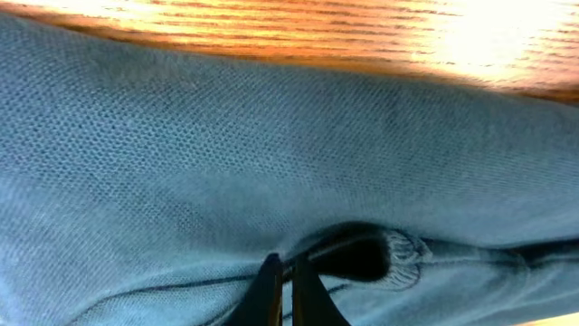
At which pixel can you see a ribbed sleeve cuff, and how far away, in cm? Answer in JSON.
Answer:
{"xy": [398, 252], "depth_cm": 9.8}

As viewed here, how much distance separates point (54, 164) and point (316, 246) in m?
0.081

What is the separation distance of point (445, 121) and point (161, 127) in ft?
0.235

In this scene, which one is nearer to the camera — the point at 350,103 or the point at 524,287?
the point at 350,103

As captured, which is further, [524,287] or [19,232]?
[524,287]

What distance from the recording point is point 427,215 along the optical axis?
99mm

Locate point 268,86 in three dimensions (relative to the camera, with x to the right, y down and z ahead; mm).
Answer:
(-5, -18, 70)

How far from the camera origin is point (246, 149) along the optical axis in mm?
68

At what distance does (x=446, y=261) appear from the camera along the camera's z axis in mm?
122

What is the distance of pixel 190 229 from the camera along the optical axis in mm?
86

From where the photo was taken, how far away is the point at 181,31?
8.7 centimetres

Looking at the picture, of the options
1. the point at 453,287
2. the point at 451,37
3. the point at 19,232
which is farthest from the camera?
the point at 453,287

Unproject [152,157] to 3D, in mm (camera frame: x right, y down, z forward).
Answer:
(-30, -1, 63)

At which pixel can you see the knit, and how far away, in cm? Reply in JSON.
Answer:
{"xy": [272, 136], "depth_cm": 6.9}

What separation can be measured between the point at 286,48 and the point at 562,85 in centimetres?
11.5

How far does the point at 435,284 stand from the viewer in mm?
130

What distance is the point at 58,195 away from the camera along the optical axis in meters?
0.065

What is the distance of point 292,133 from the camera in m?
0.070
